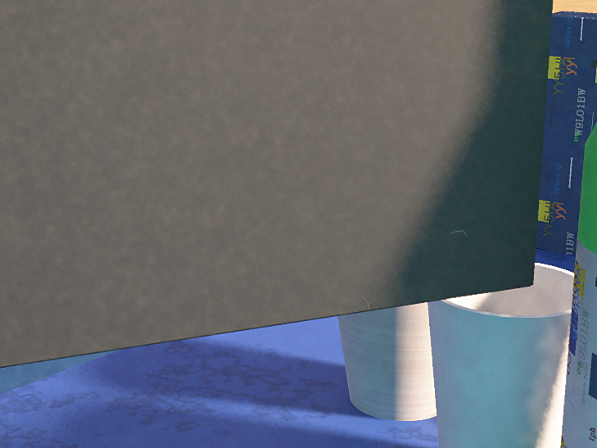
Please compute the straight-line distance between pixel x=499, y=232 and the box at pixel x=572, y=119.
Roughly 18 inches
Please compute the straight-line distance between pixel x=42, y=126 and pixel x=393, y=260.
Roughly 6 inches
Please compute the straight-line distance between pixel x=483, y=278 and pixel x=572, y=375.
Roughly 2 inches
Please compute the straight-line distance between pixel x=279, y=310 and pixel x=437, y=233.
Roughly 3 inches
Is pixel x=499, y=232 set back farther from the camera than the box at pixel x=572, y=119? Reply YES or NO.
NO
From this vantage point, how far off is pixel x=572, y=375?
Roughly 17 inches
